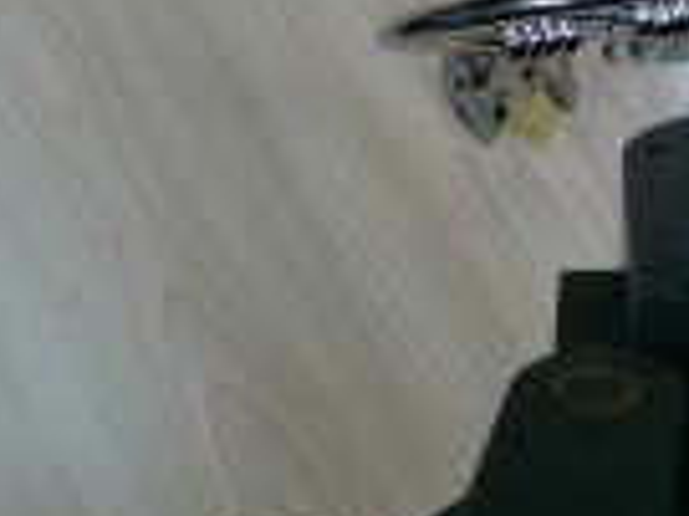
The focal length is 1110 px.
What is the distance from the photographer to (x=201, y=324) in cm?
32.3

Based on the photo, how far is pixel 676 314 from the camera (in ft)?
0.252

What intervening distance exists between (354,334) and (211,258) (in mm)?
43

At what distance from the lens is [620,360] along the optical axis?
0.074 metres

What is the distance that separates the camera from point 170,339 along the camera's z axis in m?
0.325

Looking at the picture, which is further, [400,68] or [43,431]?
[43,431]

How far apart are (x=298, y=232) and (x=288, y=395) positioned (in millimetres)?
45

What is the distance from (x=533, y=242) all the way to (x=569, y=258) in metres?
0.011

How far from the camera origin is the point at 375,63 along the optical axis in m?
0.304

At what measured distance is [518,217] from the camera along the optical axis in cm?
30.4

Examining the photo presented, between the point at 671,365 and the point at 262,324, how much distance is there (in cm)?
24.7

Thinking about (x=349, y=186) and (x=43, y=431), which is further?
(x=43, y=431)

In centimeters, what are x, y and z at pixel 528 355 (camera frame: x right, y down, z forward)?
(5.1, 2.7, 31.0)

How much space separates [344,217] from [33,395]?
0.316 feet

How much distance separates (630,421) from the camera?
68 mm

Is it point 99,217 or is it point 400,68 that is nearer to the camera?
point 400,68

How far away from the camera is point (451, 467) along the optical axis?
1.049ft

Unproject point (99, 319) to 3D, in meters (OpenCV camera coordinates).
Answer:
(-0.063, 0.015, 0.328)

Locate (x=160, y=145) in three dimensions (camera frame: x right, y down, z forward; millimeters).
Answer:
(-47, -31, 317)

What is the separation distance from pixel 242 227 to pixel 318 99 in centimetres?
4.0

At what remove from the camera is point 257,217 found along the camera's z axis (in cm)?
31.6
